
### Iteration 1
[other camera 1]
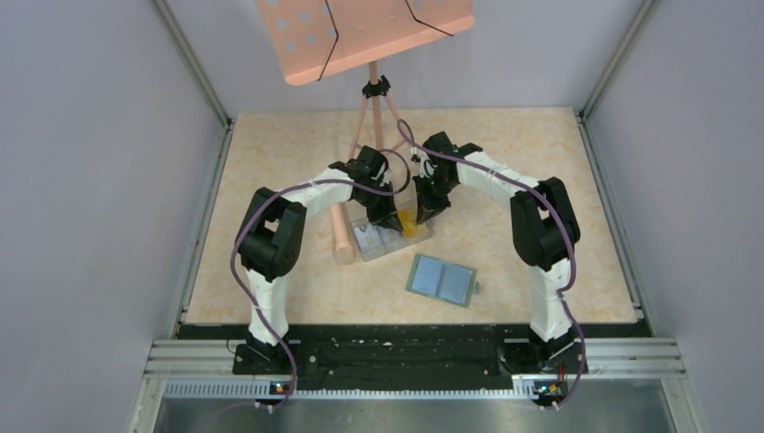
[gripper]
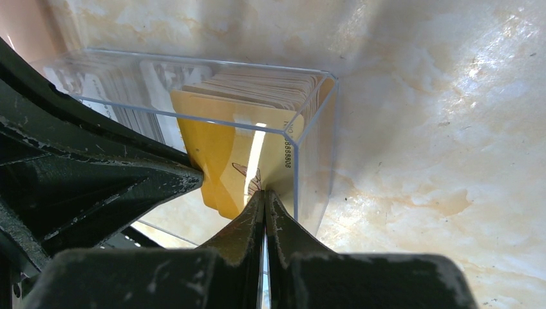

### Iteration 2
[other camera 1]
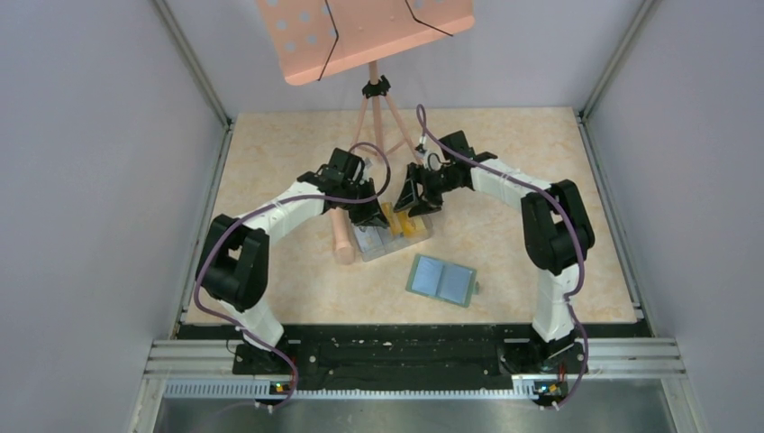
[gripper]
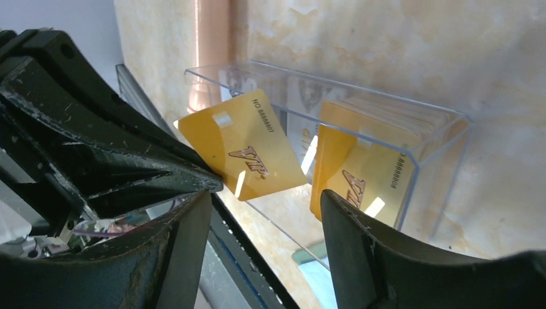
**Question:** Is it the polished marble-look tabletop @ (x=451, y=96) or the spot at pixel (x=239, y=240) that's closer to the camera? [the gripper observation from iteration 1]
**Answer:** The spot at pixel (x=239, y=240).

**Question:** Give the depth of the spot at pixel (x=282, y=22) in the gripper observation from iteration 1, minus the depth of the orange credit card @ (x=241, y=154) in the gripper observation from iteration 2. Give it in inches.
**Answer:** -1.4 in.

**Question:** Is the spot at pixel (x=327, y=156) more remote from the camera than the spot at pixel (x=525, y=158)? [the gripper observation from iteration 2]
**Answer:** Yes.

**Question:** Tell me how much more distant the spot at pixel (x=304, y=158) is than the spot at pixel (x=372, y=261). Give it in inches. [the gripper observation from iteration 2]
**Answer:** 6.2 in.

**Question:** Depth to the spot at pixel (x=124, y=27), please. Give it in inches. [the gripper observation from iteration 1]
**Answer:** 7.0 in.

